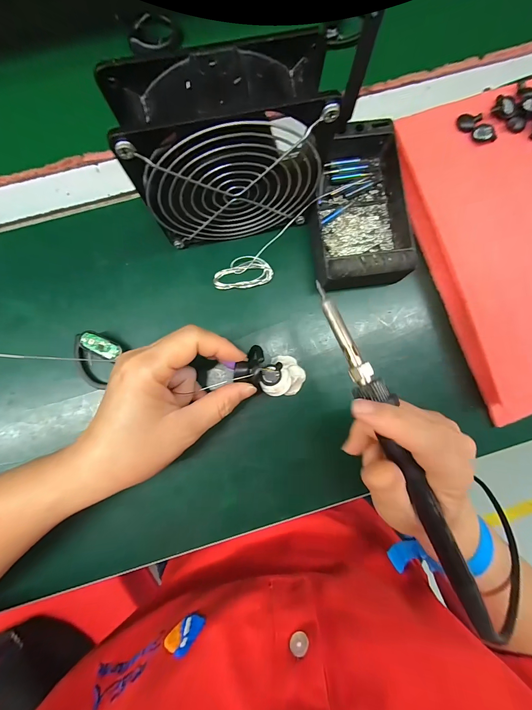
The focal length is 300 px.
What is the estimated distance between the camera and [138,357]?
0.565 ft

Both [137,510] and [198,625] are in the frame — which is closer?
[198,625]

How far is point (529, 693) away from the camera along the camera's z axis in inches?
6.79

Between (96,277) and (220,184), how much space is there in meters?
0.14

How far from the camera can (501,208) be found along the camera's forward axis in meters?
0.25

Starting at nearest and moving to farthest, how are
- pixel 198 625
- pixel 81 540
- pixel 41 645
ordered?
pixel 198 625, pixel 81 540, pixel 41 645

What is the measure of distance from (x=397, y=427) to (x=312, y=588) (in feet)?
0.51

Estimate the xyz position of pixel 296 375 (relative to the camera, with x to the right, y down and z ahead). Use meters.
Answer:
(0.025, 0.017, 0.243)

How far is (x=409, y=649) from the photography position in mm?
186

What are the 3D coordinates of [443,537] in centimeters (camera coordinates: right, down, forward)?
(9.5, 9.8, 16.1)

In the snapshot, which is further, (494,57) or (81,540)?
(494,57)

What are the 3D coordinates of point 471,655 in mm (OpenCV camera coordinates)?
(128, 187, 187)

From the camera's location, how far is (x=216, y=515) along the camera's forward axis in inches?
9.70

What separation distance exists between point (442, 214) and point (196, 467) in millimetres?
288

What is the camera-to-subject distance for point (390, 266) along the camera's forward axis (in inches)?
9.01

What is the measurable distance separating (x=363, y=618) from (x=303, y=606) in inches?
1.56

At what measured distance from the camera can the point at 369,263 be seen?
228 millimetres

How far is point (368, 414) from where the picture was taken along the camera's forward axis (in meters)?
0.15

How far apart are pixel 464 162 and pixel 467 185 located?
0.066ft

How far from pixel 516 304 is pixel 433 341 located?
0.213 ft

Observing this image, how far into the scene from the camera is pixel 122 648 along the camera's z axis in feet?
0.66

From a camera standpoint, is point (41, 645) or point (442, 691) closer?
point (442, 691)

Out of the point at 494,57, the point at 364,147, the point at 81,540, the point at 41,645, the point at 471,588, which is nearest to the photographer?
the point at 471,588
